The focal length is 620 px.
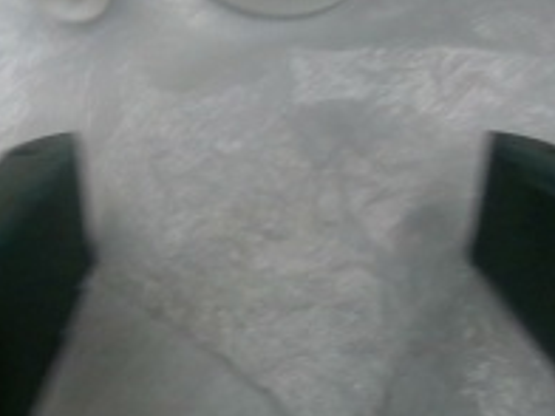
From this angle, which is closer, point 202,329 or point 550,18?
point 202,329

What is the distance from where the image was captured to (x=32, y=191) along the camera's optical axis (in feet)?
0.233

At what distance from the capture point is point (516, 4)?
0.415 feet

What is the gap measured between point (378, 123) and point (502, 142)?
0.028 metres

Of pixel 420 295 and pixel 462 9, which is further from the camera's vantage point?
pixel 462 9

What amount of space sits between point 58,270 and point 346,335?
46mm

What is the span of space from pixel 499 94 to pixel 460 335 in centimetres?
4.7

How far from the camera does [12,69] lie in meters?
0.111

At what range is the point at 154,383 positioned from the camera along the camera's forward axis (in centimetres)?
9.2

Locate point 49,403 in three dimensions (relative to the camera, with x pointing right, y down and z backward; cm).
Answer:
(-3.4, 2.9, -9.0)

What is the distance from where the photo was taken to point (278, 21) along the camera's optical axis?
0.120 meters

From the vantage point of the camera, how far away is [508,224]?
85 millimetres

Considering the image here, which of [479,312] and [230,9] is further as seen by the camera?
[230,9]

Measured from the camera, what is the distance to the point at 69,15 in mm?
114

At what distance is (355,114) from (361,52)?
0.014 m

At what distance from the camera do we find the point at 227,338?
0.096 meters

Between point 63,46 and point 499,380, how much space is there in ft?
0.313

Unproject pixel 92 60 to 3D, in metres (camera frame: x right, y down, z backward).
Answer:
(-0.035, -0.027, -0.113)

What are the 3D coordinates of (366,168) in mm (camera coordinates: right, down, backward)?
(16, -7, -109)

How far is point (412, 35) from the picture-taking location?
0.121m
